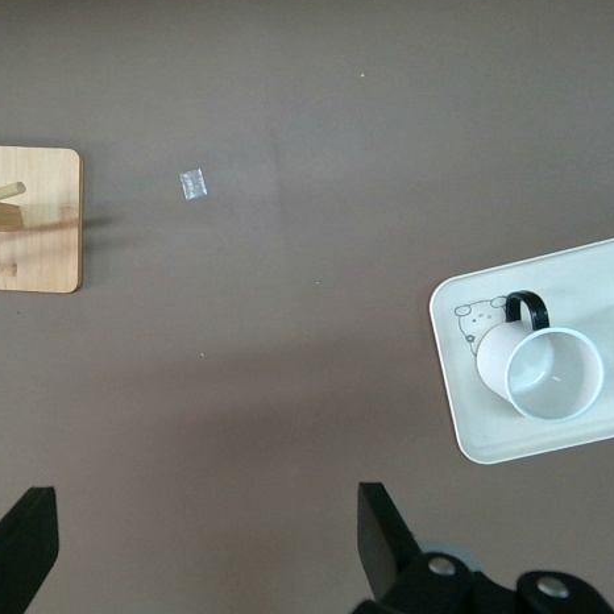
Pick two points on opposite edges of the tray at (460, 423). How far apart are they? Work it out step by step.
True size ≈ 22.0 cm
Edge pixels: (541, 256), (581, 444)
Size in the image = √((581 − 541)² + (444 − 256)²) = 192 px
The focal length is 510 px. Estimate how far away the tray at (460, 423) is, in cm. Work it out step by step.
Depth = focal length × true size / size in the image = 510 × 22.0 / 192 = 58.4 cm
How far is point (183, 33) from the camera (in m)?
0.552
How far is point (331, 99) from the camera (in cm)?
55.3
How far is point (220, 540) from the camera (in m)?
0.604
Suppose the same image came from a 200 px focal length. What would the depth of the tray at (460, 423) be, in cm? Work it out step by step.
Depth = focal length × true size / size in the image = 200 × 22.0 / 192 = 22.9 cm
